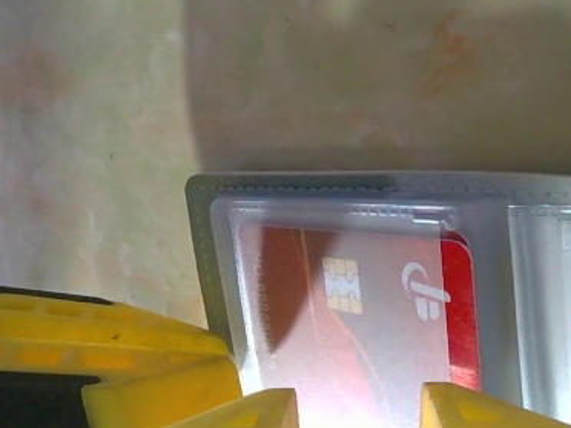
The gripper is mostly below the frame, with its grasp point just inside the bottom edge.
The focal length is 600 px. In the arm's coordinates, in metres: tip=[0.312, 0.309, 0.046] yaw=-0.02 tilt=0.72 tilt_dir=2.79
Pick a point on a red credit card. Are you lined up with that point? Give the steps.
Red credit card: pixel (363, 313)
Where the gripper would land, going straight down: (427, 363)
Error right in the image ≈ -0.013 m
Error up in the image ≈ 0.007 m
Image right, in the arm's axes = (cos(yaw), sin(yaw)) = (cos(-0.02), sin(-0.02)) = (1.000, -0.020)
Image up, in the arm's axes = (-sin(yaw), cos(yaw)) = (0.020, 1.000)
Move = error right · image right + error up · image up = -0.013 · (1.000, -0.020) + 0.007 · (0.020, 1.000) = (-0.013, 0.007) m
Target = tip + move = (0.312, 0.309) + (-0.013, 0.007) = (0.299, 0.316) m
Length of the move = √((-0.013)² + 0.007²) = 0.015 m
Lined up (within 0.02 m)? 0.015 < 0.02, so yes
